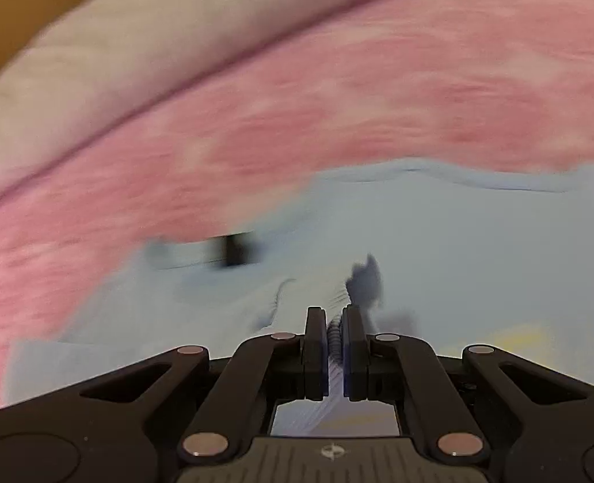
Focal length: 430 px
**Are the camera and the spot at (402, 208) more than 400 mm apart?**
No

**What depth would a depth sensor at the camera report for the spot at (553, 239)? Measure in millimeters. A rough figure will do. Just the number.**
222

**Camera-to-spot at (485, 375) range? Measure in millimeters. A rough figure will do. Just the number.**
74

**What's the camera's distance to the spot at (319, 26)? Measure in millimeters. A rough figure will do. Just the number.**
507

